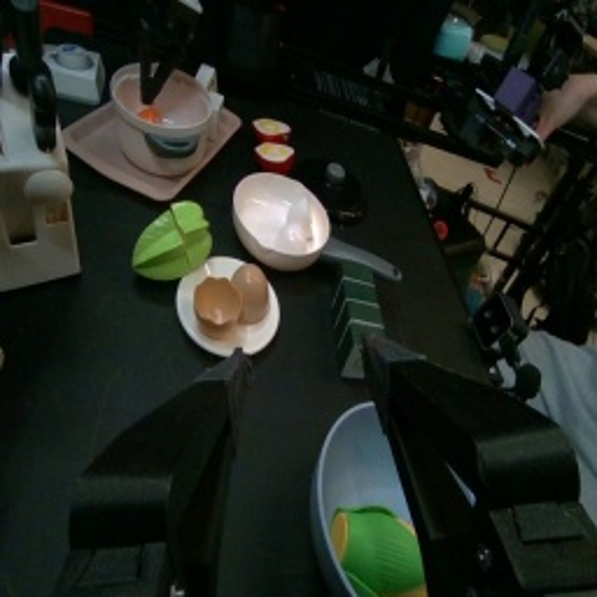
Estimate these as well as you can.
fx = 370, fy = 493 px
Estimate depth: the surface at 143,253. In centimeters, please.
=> 33.6
